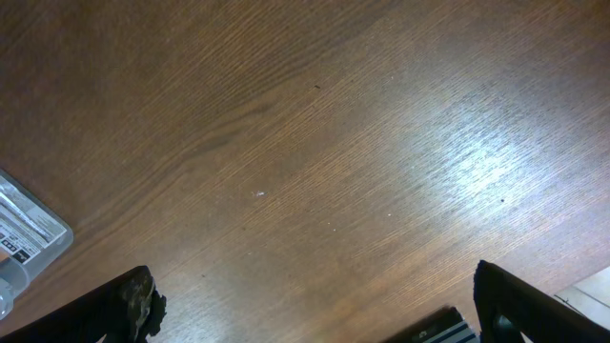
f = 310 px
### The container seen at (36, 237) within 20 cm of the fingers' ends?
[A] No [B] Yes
[A]

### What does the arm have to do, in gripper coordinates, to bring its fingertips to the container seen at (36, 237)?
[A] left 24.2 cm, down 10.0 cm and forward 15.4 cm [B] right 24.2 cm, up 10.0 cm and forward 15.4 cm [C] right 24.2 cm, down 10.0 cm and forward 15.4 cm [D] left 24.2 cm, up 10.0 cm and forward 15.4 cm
[A]

